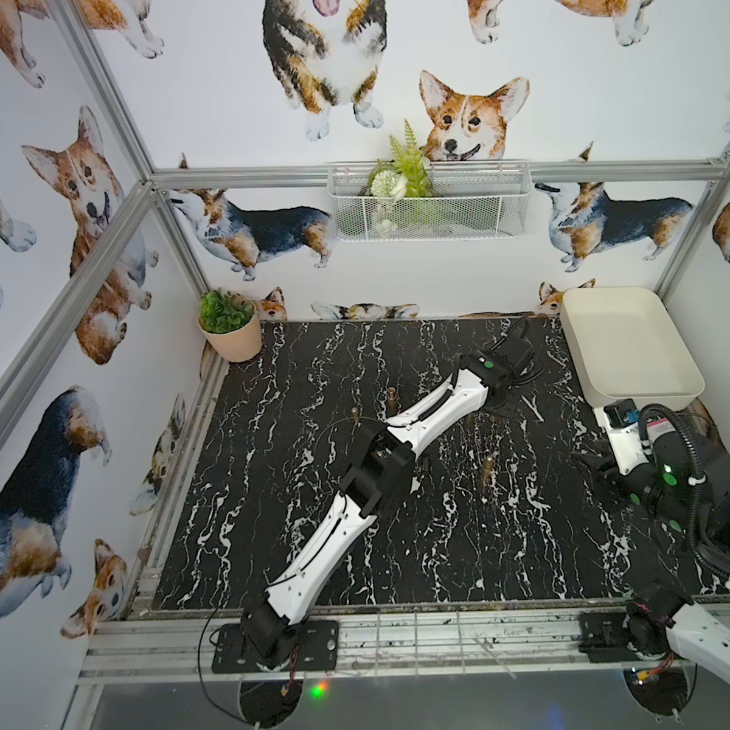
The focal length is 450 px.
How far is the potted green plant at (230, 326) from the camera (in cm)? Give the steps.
True span ≈ 16.9 cm
Edge pixels: (230, 292), (230, 361)
Span in the image = 361 − 292 = 69 px
Depth = focal length × true span / span in the image = 450 × 16.9 / 69 = 110.2 cm
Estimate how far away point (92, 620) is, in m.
0.769
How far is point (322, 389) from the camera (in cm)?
109.8
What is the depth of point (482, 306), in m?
1.256
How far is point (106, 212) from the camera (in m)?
0.823
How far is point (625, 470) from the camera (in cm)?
59.2
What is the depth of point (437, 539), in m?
0.865
